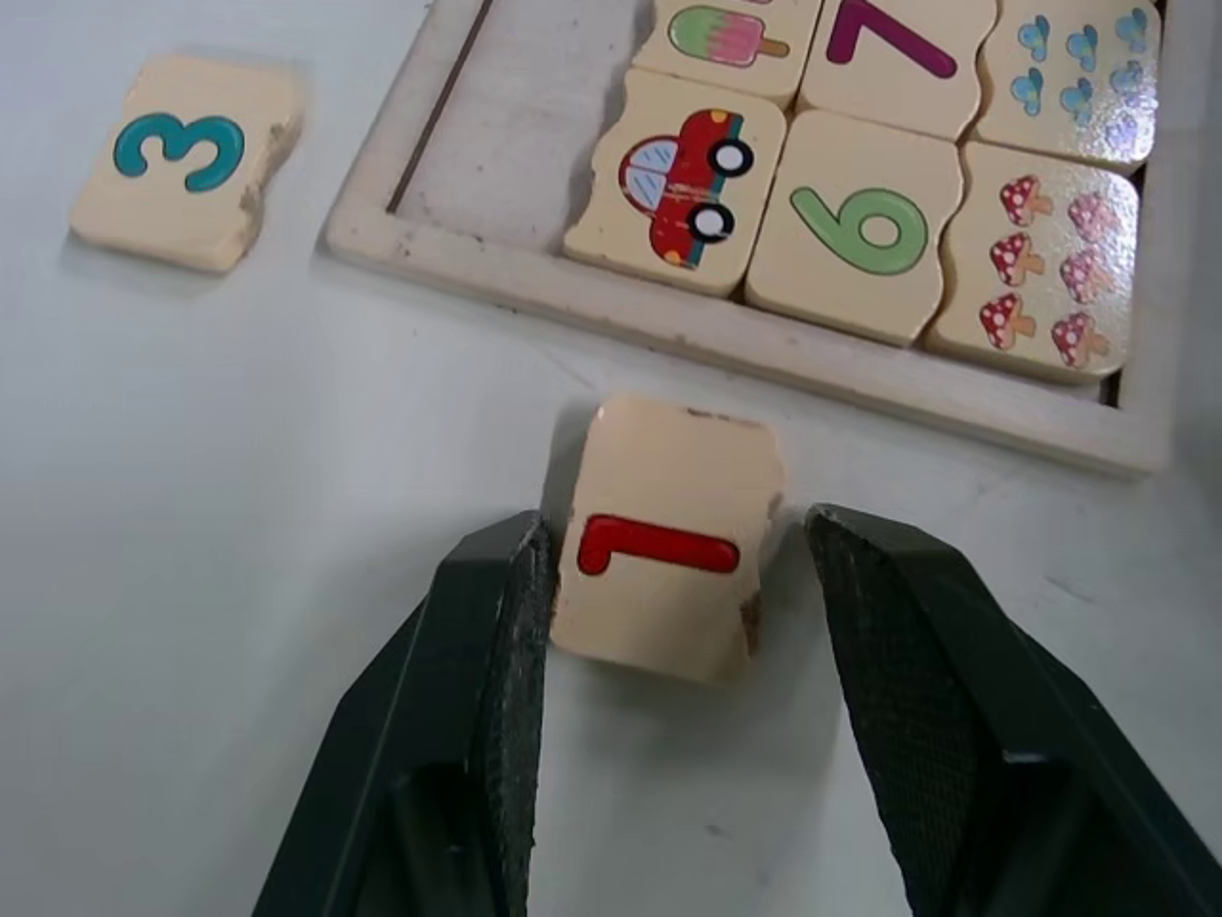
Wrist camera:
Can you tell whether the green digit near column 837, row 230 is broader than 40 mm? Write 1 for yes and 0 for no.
0
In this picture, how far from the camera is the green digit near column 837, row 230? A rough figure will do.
0.11 m
